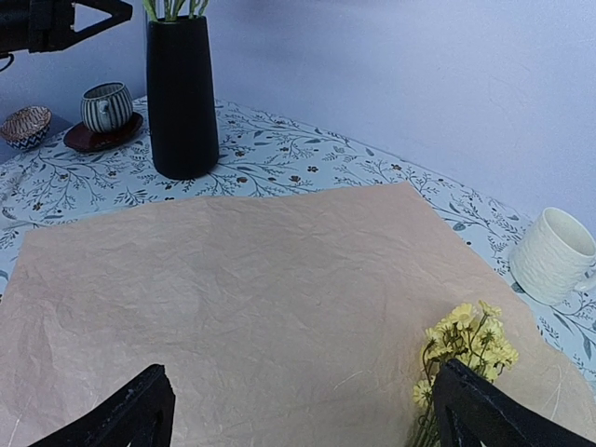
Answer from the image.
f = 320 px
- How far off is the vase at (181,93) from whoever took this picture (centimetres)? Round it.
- Approximately 34 cm.
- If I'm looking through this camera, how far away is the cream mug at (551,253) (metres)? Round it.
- Approximately 0.28 m.
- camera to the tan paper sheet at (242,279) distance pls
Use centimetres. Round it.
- Approximately 30 cm.
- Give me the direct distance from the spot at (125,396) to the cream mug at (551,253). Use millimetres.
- Approximately 391 mm.
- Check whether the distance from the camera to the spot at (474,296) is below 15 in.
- Yes.
